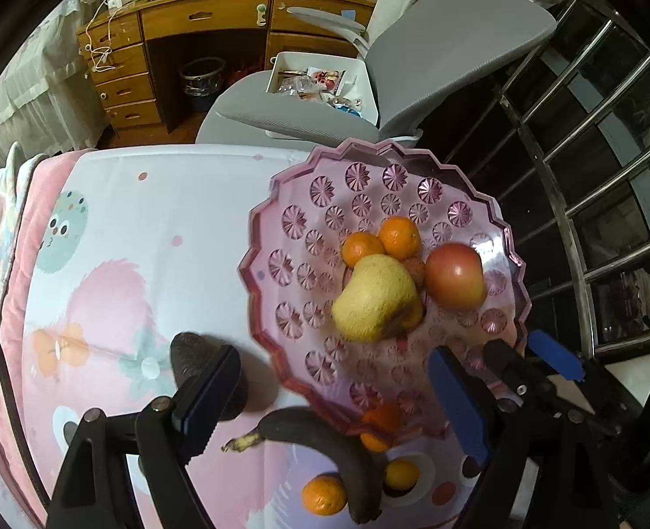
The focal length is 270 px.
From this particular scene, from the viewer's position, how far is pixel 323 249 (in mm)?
255

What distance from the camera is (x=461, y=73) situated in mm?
273

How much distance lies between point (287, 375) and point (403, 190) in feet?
0.719

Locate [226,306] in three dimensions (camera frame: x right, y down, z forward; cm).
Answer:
(-9.2, 3.9, 23.8)

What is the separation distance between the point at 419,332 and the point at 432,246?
99mm

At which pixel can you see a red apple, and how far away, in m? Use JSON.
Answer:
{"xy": [455, 275], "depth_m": 0.218}

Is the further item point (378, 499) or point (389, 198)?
point (389, 198)

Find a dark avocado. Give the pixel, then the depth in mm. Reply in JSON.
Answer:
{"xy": [193, 352], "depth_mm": 178}

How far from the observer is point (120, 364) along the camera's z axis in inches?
7.69

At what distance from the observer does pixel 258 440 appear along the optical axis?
7.40 inches

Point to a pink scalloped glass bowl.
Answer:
(288, 226)

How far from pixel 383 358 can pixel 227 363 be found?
16.7cm

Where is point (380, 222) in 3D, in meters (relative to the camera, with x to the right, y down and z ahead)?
(0.060, -0.045, 0.284)

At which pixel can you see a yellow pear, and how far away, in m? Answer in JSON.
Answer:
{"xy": [375, 298], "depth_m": 0.188}

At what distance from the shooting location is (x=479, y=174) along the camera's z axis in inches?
22.31

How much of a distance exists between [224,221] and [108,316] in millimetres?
163

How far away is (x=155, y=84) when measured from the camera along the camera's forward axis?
792mm

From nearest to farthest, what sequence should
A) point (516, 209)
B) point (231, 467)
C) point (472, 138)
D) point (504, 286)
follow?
point (231, 467), point (504, 286), point (516, 209), point (472, 138)

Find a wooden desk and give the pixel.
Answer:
(180, 32)

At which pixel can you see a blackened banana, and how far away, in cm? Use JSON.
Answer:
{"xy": [332, 449], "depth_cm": 18.3}

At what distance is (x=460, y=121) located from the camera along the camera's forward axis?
2.059ft

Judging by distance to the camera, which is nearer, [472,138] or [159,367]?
[159,367]

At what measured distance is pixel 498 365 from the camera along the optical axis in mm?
121
